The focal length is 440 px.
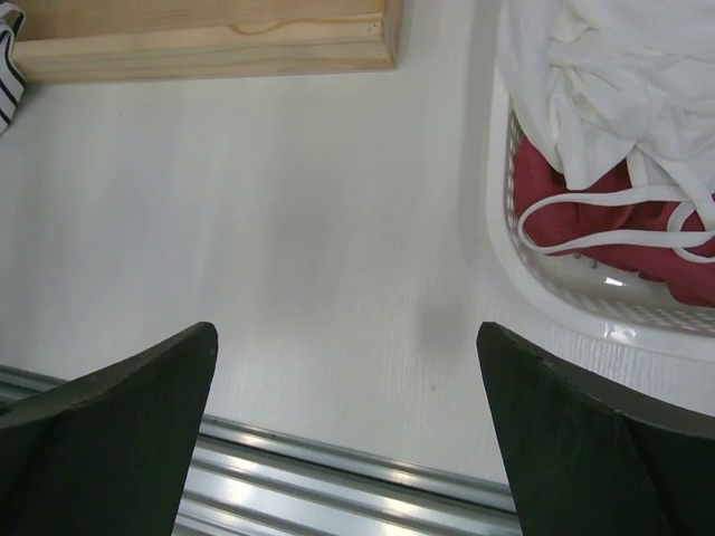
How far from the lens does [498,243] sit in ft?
0.78

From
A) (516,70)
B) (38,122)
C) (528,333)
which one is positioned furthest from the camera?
(38,122)

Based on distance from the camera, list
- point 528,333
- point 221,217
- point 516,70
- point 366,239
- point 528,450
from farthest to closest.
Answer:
1. point 221,217
2. point 366,239
3. point 528,333
4. point 516,70
5. point 528,450

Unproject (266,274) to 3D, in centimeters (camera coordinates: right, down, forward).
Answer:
(-7.8, 0.2, 37.6)

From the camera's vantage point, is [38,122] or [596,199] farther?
[38,122]

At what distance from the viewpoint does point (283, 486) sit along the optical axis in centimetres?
35.9

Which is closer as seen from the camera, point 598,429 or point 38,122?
point 598,429

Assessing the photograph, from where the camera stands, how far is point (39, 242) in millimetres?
461

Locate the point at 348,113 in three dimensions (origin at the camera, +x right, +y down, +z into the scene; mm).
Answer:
(-8, -132, 363)

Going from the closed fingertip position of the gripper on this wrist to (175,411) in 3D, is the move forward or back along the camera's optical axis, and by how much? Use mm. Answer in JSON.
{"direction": "back", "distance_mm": 35}

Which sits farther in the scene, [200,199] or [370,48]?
[200,199]

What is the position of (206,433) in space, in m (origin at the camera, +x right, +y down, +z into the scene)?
(-0.134, 0.144, 0.386)

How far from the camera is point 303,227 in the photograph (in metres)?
0.37

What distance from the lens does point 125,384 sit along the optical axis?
90 mm

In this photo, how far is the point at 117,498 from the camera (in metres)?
0.09

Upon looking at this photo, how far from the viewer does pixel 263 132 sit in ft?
1.27

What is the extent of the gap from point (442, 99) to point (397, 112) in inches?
1.45

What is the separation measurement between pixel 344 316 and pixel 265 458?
0.456 ft

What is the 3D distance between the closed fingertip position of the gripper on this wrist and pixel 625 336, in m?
0.15

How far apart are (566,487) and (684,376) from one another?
25.6 centimetres

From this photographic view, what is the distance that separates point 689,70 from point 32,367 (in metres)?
0.59

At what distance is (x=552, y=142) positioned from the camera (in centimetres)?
23.4

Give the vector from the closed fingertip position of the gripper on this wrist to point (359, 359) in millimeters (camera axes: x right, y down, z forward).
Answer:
(5, 49, 197)

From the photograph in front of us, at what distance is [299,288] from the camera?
36.5cm

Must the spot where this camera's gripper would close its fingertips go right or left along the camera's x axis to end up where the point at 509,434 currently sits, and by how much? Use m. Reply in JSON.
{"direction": "right", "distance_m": 0.046}

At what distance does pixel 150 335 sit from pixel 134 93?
242 millimetres

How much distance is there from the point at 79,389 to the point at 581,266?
299mm
